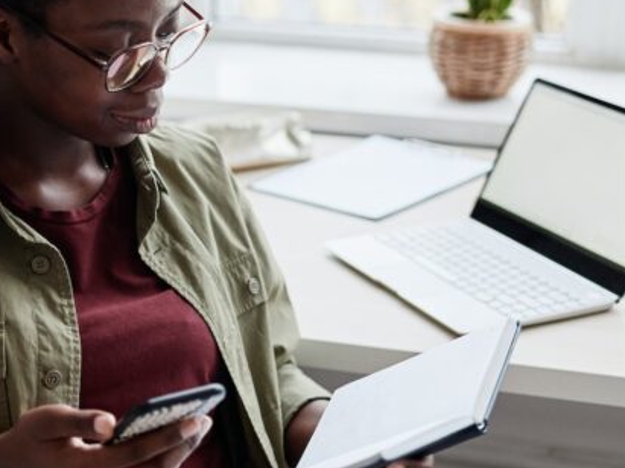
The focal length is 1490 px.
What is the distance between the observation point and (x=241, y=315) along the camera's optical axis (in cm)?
142

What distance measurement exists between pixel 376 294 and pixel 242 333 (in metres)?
0.24

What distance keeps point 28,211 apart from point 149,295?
13 cm

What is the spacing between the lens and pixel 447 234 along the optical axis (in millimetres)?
1757

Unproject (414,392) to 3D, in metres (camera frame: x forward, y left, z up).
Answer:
(1.26, -0.08, -0.13)

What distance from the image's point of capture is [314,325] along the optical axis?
1533 millimetres

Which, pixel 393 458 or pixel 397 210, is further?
pixel 397 210

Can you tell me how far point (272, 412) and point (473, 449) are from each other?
912 mm

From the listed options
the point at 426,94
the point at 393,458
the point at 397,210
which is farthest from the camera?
the point at 426,94

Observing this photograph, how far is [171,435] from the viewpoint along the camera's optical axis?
1091 mm

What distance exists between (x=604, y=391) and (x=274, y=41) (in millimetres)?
1270

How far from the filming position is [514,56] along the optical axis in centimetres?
220

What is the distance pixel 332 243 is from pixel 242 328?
331 millimetres

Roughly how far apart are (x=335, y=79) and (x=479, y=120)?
1.03 feet

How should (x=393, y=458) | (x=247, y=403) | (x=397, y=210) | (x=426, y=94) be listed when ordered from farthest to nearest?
(x=426, y=94), (x=397, y=210), (x=247, y=403), (x=393, y=458)

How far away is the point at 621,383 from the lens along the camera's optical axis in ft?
4.69

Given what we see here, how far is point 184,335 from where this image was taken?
1.31 meters

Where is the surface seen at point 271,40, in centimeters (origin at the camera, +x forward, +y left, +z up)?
(256, 7, 33)

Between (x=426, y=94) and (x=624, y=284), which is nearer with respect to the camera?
(x=624, y=284)

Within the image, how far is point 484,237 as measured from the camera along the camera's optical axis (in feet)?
5.76

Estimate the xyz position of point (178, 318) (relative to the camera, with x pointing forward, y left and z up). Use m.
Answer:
(1.32, 0.12, -0.07)

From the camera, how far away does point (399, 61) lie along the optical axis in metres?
2.47

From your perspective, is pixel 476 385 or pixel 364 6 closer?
pixel 476 385
